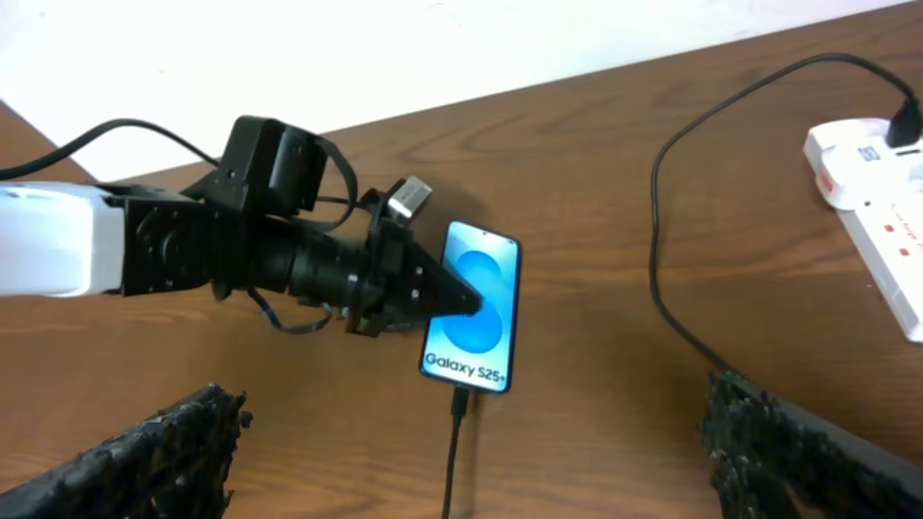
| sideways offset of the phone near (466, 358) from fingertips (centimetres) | 0.6 right |
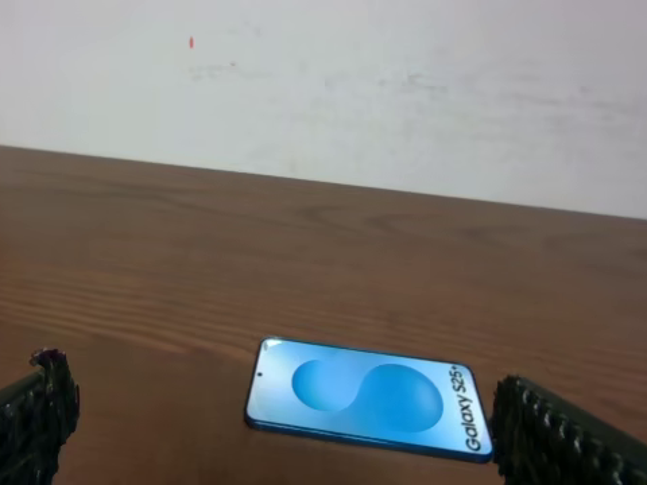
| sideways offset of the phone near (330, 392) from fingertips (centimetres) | 3.1 right |
